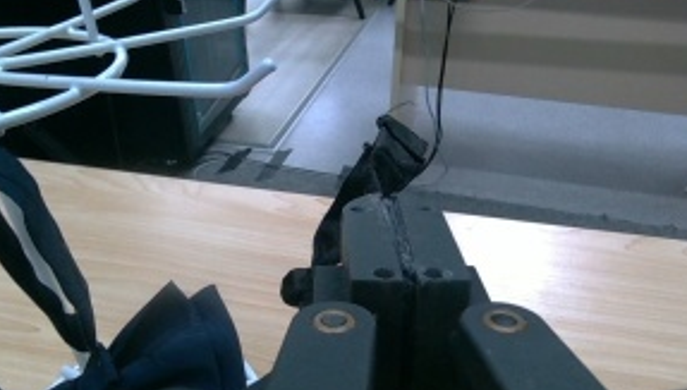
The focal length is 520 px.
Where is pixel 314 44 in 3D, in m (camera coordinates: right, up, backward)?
(-0.147, 0.772, -2.696)

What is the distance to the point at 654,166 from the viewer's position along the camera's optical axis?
5.716ft

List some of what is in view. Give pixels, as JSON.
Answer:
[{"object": "black strap", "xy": [384, 173]}]

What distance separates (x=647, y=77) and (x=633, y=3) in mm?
201

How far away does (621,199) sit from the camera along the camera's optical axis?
5.189 ft

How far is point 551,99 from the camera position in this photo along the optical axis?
1.409 meters

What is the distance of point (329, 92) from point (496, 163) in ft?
2.615

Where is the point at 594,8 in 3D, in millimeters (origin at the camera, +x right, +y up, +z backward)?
(604, 448, -1256)

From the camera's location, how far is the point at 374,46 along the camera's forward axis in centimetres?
266.6

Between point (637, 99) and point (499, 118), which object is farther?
point (499, 118)

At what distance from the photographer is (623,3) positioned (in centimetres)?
123.6

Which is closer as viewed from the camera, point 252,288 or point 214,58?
point 252,288

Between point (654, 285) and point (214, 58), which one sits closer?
point (654, 285)

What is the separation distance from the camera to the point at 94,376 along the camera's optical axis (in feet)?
0.536

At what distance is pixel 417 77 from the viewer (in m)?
1.452

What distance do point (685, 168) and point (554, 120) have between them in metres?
0.481

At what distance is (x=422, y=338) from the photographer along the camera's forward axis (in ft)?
0.264

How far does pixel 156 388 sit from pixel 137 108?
1.437 meters
